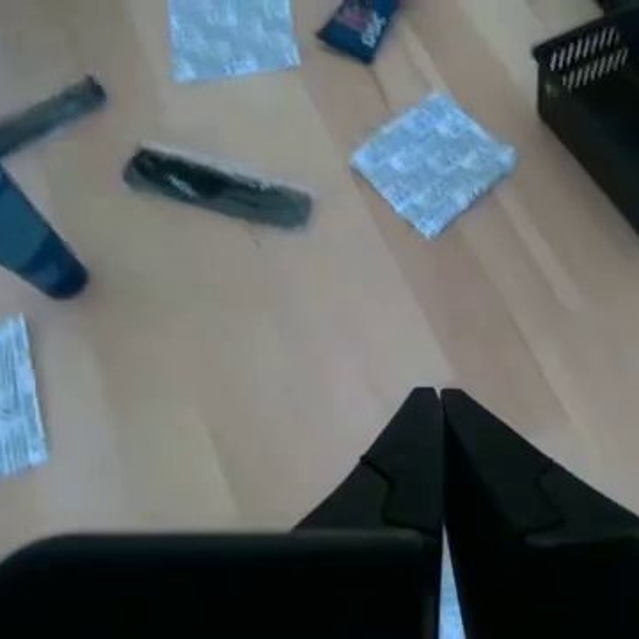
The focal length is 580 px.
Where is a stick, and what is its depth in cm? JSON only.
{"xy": [217, 187], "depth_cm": 37.8}
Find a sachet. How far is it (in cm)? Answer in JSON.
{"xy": [432, 160], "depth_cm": 39.1}
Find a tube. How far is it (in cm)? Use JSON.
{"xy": [0, 224], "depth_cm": 28.3}
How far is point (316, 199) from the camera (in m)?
0.38
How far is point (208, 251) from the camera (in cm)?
36.3
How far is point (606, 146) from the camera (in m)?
0.35
